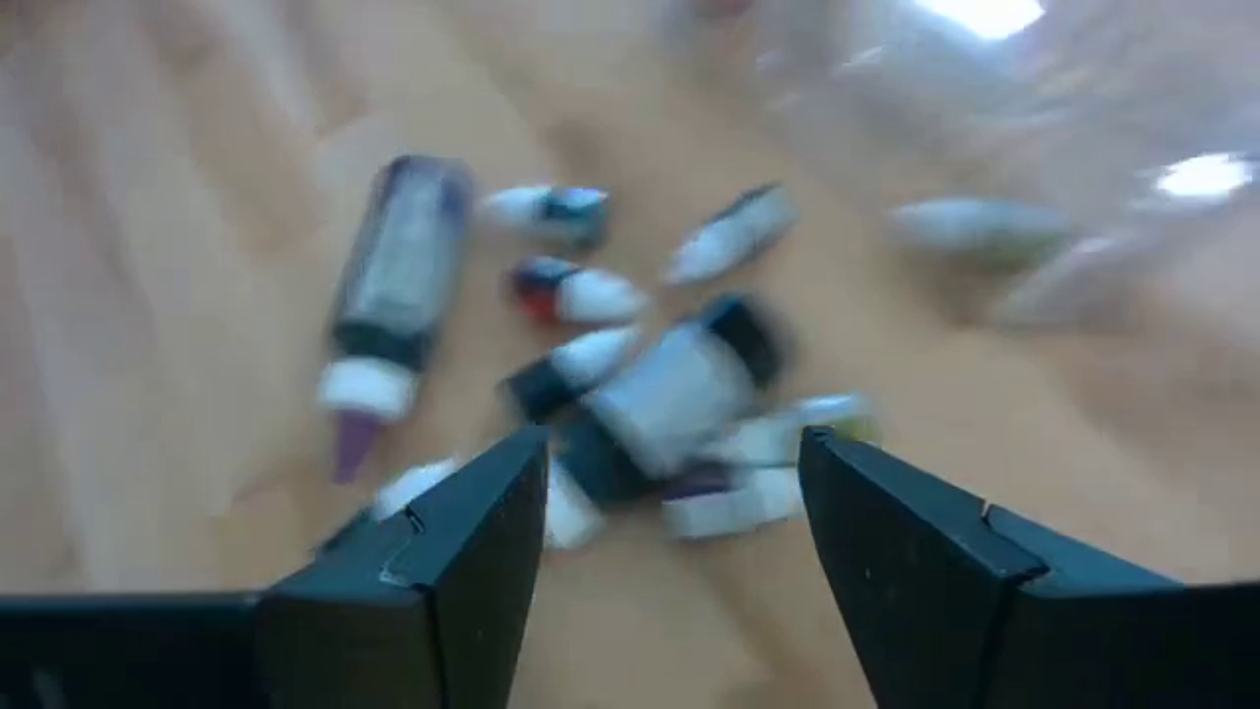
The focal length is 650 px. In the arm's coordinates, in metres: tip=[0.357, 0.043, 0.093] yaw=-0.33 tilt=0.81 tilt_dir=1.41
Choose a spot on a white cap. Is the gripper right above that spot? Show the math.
White cap: at (369, 385)
Going straight down, the gripper lands at: (720, 551)
Error right in the picture ≈ -0.110 m
Error up in the picture ≈ 0.050 m
Picture right, in the arm's axes = (cos(yaw), sin(yaw)) = (cos(-0.33), sin(-0.33)) = (0.946, -0.324)
Picture up, in the arm's axes = (-sin(yaw), cos(yaw)) = (0.324, 0.946)
Move = error right × picture right + error up × picture up = -0.110 × (0.946, -0.324) + 0.050 × (0.324, 0.946) = (-0.088, 0.083) m
Target = tip + move = (0.357, 0.043) + (-0.088, 0.083) = (0.269, 0.126) m
Length of the move = √((-0.088)² + 0.083²) = 0.121 m
Lined up (within 0.02 m)? 0.121 ≥ 0.02, so no
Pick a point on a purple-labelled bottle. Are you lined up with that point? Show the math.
Purple-labelled bottle: at (400, 272)
Going straight down, the gripper lands at: (720, 551)
Error right in the picture ≈ -0.103 m
Error up in the picture ≈ 0.090 m
Picture right, in the arm's axes = (cos(yaw), sin(yaw)) = (cos(-0.33), sin(-0.33)) = (0.946, -0.324)
Picture up, in the arm's axes = (-sin(yaw), cos(yaw)) = (0.324, 0.946)
Move = error right × picture right + error up × picture up = -0.103 × (0.946, -0.324) + 0.090 × (0.324, 0.946) = (-0.068, 0.119) m
Target = tip + move = (0.357, 0.043) + (-0.068, 0.119) = (0.289, 0.162) m
Length of the move = √((-0.068)² + 0.119²) = 0.137 m
Lined up (within 0.02 m)? 0.137 ≥ 0.02, so no
